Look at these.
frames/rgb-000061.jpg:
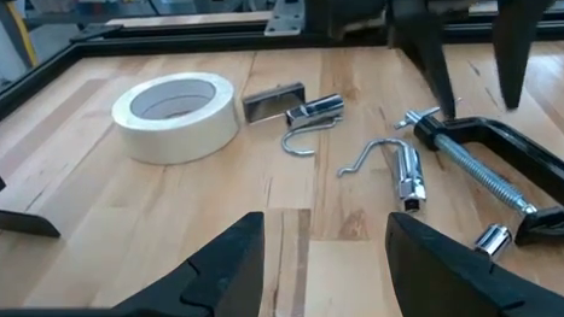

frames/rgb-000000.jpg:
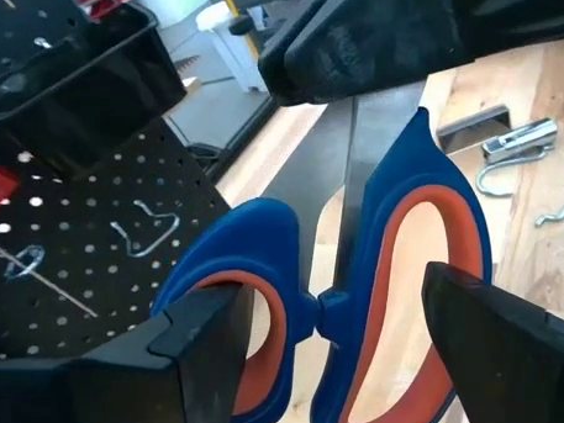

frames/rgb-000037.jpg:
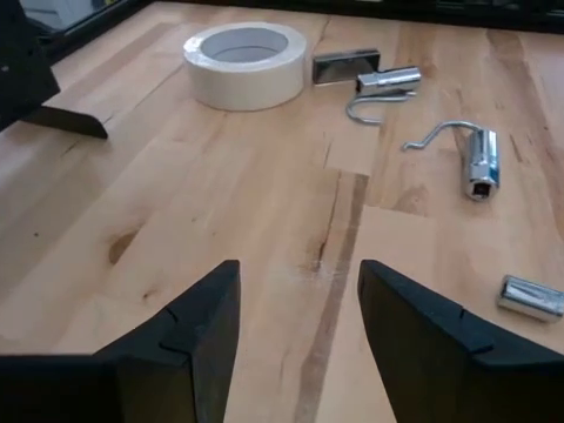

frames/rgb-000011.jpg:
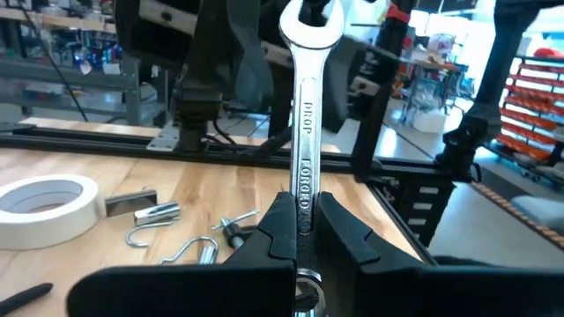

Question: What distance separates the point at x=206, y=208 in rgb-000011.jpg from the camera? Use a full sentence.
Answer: The point at x=206, y=208 in rgb-000011.jpg appears at a camera distance of 43.8 cm.

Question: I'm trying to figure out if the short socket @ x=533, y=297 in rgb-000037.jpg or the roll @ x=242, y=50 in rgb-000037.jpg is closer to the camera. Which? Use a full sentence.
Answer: Comparing how far the short socket @ x=533, y=297 in rgb-000037.jpg and the roll @ x=242, y=50 in rgb-000037.jpg are from the camera, the nearer is the short socket.

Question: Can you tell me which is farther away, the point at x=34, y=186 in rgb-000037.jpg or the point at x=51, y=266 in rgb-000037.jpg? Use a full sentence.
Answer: Comparing the point at x=51, y=266 in rgb-000037.jpg and the point at x=34, y=186 in rgb-000037.jpg, the more distant object is the point at x=34, y=186 in rgb-000037.jpg.

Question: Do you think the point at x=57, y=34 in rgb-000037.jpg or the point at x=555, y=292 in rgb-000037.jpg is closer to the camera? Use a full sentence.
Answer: Between the point at x=57, y=34 in rgb-000037.jpg and the point at x=555, y=292 in rgb-000037.jpg, the lens is nearest to the point at x=555, y=292 in rgb-000037.jpg.

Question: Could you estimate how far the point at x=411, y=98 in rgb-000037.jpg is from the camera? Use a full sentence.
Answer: The point at x=411, y=98 in rgb-000037.jpg sits 35.4 cm from the camera.

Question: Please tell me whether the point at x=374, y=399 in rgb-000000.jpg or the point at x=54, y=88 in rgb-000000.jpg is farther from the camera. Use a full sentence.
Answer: Out of the point at x=374, y=399 in rgb-000000.jpg and the point at x=54, y=88 in rgb-000000.jpg, the one further from the camera is the point at x=374, y=399 in rgb-000000.jpg.

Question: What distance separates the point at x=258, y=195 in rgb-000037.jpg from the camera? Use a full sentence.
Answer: The camera sees the point at x=258, y=195 in rgb-000037.jpg at a depth of 26.3 cm.

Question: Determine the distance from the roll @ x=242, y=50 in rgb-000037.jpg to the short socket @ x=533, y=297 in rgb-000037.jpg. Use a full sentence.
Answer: As the crow flies, the roll @ x=242, y=50 in rgb-000037.jpg to the short socket @ x=533, y=297 in rgb-000037.jpg is 33.4 cm.

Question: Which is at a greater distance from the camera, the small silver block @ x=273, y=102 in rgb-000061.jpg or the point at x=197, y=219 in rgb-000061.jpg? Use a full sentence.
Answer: Of the pair the small silver block @ x=273, y=102 in rgb-000061.jpg and the point at x=197, y=219 in rgb-000061.jpg, the one farther out is the small silver block @ x=273, y=102 in rgb-000061.jpg.

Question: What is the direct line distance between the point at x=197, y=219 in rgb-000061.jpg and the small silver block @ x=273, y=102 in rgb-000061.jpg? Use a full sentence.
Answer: The distance separating the point at x=197, y=219 in rgb-000061.jpg and the small silver block @ x=273, y=102 in rgb-000061.jpg is roughly 15.3 cm.

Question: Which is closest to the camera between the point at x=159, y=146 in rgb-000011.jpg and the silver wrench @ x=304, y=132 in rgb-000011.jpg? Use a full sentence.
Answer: Comparing how far the point at x=159, y=146 in rgb-000011.jpg and the silver wrench @ x=304, y=132 in rgb-000011.jpg are from the camera, the nearer is the silver wrench @ x=304, y=132 in rgb-000011.jpg.

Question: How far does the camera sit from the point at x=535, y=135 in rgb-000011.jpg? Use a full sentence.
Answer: The point at x=535, y=135 in rgb-000011.jpg lies at roughly 300.1 cm from the camera.

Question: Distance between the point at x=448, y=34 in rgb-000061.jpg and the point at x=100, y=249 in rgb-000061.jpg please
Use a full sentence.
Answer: The point at x=448, y=34 in rgb-000061.jpg and the point at x=100, y=249 in rgb-000061.jpg sit about 48.0 cm from each other.

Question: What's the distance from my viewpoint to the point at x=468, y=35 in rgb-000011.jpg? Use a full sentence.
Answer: The distance between the lens and the point at x=468, y=35 in rgb-000011.jpg is 419.2 cm.

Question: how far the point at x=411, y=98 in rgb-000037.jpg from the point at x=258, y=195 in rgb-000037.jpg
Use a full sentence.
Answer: The distance from the point at x=411, y=98 in rgb-000037.jpg to the point at x=258, y=195 in rgb-000037.jpg is 18.9 cm.

